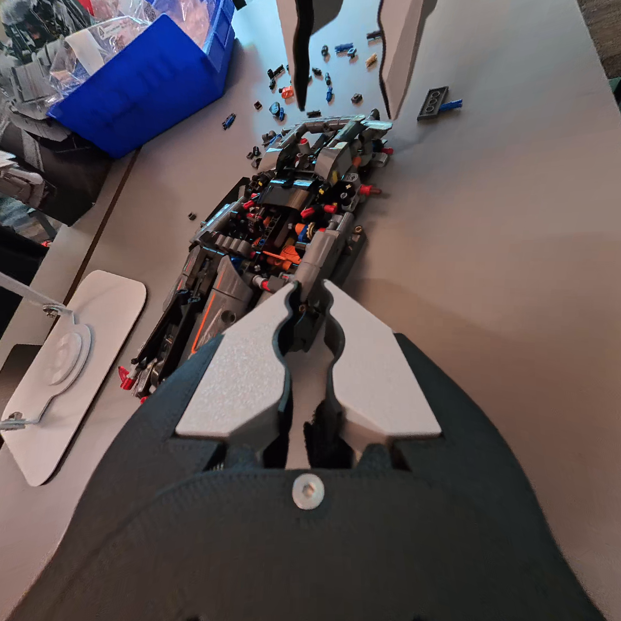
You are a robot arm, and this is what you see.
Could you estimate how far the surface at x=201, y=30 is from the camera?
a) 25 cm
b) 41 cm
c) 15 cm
b

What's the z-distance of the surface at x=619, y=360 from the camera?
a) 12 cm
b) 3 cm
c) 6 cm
a

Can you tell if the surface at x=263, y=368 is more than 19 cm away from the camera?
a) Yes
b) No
b

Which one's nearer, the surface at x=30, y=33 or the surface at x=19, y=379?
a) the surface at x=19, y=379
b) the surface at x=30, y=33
a

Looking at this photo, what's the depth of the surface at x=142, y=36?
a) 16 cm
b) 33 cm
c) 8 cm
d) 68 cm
b

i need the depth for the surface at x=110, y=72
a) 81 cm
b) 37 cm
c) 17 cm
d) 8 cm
b

